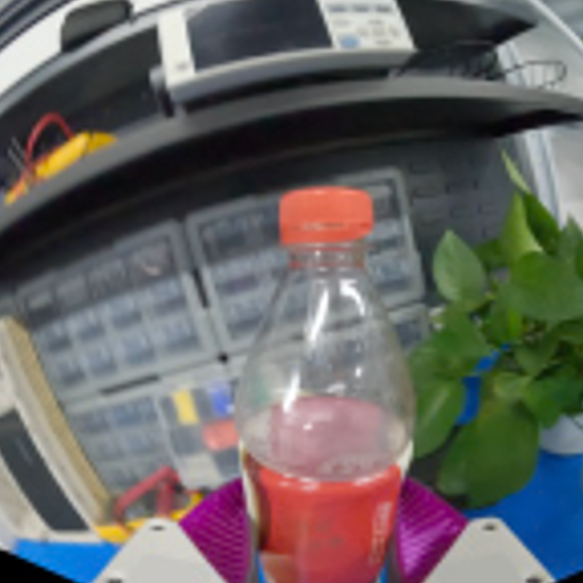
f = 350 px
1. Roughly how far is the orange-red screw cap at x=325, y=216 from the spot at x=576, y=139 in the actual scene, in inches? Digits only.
40.5
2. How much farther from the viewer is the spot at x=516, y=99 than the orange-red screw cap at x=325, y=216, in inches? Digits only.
8.1
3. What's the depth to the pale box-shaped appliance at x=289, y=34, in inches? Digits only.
9.1
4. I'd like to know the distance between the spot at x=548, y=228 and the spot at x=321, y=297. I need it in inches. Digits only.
14.6
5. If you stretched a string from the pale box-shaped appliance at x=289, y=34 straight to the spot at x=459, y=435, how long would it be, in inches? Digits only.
14.4
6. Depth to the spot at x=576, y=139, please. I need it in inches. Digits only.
25.5
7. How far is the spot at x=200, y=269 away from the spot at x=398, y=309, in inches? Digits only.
10.5
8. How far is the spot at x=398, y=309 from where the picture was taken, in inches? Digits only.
18.3
